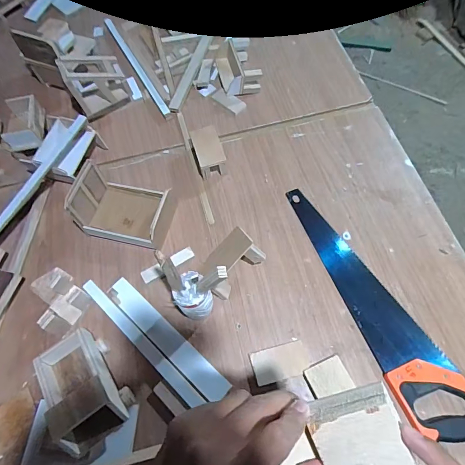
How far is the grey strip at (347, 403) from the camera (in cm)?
24.0
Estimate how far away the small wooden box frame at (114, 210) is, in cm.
71.1
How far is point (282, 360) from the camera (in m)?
0.61
